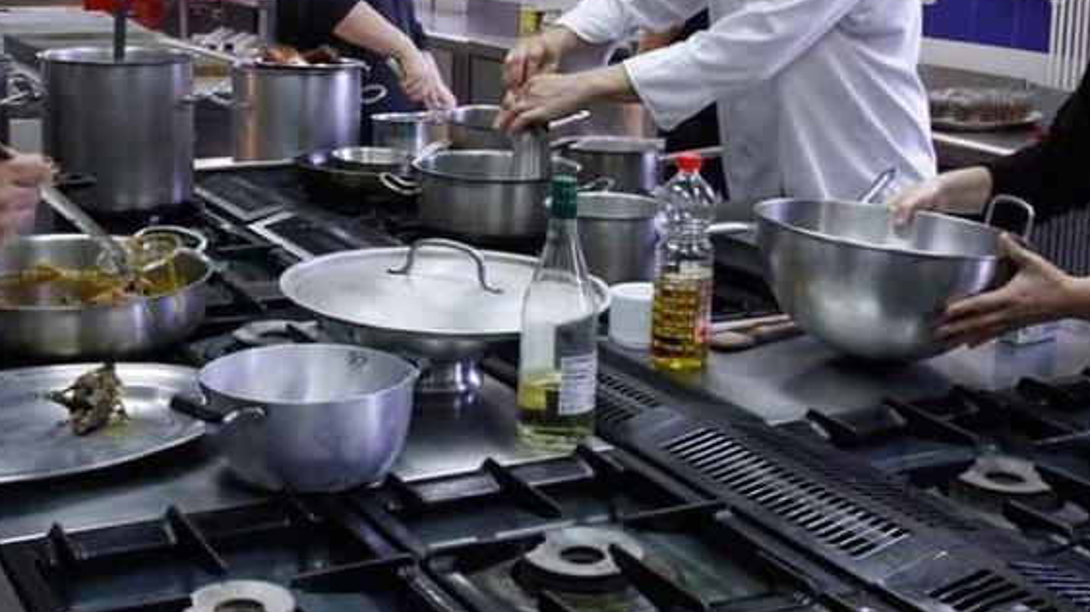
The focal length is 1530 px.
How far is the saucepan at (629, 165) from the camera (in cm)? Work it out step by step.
Opposite edges: (557, 145), (717, 159)
Actual size ≈ 25.9 cm
Size in the image = √((717 - 557)² + (159 - 145)²) = 161 px
Depth = focal length · actual size / size in the image = 1530 · 25.9 / 161 = 246.1 cm
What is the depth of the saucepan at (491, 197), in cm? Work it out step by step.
Opposite edges: (382, 183), (546, 204)
Actual size ≈ 23.9 cm
Size in the image = √((546 - 382)² + (204 - 183)²) = 165 px
Depth = focal length · actual size / size in the image = 1530 · 23.9 / 165 = 221.6 cm
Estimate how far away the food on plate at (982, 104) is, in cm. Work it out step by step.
Opposite edges: (929, 104), (1035, 104)
Actual size ≈ 29.2 cm
Size in the image = 1035 - 929 = 106 px
Depth = focal length · actual size / size in the image = 1530 · 29.2 / 106 = 421.5 cm
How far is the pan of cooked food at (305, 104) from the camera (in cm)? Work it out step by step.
Opposite edges: (231, 111), (361, 111)
Actual size ≈ 25.7 cm
Size in the image = 361 - 231 = 130 px
Depth = focal length · actual size / size in the image = 1530 · 25.7 / 130 = 302.5 cm
